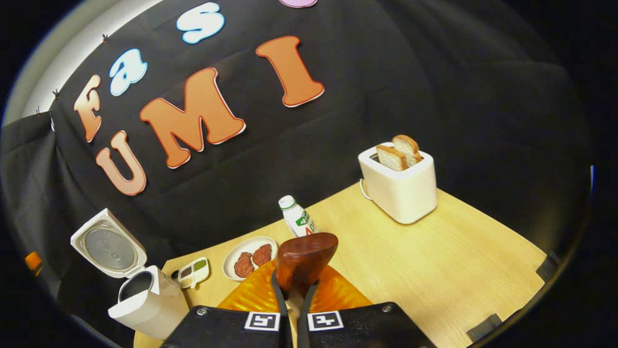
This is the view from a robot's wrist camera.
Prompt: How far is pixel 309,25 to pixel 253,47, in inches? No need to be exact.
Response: The distance of pixel 309,25 from pixel 253,47 is about 9 inches.

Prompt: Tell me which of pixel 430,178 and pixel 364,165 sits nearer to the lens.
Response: Between pixel 430,178 and pixel 364,165, the one more in the foreground is pixel 430,178.

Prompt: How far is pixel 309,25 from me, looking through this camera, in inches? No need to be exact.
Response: The camera sees pixel 309,25 at a depth of 22 inches.

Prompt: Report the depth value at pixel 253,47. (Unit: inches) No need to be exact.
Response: From where the picture was taken, pixel 253,47 is about 22 inches away.

